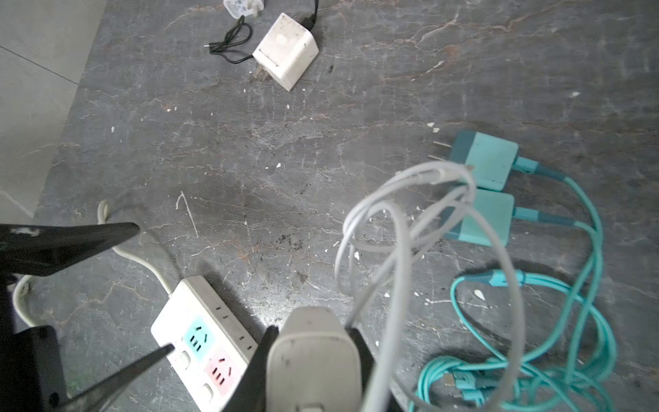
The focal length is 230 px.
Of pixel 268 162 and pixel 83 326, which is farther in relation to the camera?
pixel 83 326

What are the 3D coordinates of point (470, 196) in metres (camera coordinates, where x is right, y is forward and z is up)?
(0.123, 0.182, 0.007)

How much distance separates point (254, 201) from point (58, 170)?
1.455 ft

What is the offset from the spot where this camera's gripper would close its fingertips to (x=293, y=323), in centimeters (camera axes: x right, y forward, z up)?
(-0.6, -1.5, 1.3)

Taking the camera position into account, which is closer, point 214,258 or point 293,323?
point 293,323

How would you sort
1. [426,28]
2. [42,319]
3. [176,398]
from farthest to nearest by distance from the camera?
1. [42,319]
2. [176,398]
3. [426,28]

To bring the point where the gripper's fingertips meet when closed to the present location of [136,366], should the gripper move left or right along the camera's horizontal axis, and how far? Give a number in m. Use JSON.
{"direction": "left", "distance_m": 0.102}

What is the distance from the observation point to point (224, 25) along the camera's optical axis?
335 millimetres

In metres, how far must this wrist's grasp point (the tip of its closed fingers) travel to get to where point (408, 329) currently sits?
0.16

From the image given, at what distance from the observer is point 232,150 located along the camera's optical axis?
0.30 meters

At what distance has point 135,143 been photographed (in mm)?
372

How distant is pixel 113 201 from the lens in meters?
0.37

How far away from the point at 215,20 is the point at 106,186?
305 millimetres

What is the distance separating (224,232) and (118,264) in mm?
200

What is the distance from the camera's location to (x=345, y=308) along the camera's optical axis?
0.24m

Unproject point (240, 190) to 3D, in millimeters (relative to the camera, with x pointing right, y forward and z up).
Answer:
(-96, 294, 18)

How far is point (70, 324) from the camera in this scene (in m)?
0.38

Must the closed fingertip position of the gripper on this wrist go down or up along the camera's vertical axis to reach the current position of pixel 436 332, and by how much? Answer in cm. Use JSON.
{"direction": "down", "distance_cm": 5.7}

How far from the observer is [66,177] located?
42.6cm

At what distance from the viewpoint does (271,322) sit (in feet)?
0.85

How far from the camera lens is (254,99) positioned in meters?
0.30

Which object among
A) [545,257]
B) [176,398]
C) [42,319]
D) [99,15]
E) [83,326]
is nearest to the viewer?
[545,257]

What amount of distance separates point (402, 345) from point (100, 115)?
0.58m

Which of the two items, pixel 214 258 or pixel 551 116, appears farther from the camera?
pixel 214 258

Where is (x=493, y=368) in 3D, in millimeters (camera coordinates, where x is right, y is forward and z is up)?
(145, 187, -123)

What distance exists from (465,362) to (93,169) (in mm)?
583

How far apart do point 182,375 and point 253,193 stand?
205 mm
